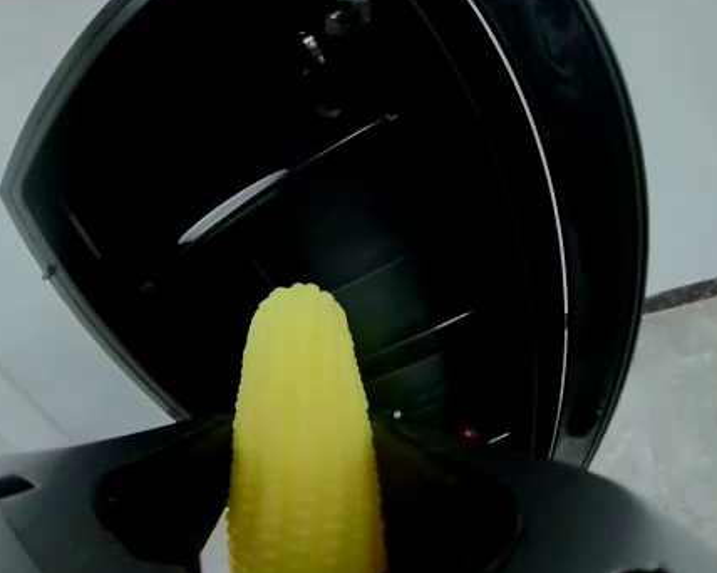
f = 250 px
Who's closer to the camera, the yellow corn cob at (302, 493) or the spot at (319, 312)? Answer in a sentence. Of the spot at (319, 312) and the yellow corn cob at (302, 493), the one nearer the lens is the yellow corn cob at (302, 493).
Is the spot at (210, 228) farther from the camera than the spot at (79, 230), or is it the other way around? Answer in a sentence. In terms of distance to the camera, between the spot at (210, 228) and the spot at (79, 230) the larger belongs to the spot at (210, 228).
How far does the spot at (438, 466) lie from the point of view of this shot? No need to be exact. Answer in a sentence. The spot at (438, 466) sits 0.06 m from the camera.
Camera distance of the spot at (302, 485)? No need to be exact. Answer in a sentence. In this image, the depth of the spot at (302, 485) is roughly 0.06 m.
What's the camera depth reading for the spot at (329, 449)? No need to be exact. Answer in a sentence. Looking through the camera, the spot at (329, 449) is about 0.07 m away.
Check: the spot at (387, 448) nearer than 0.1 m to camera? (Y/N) Y
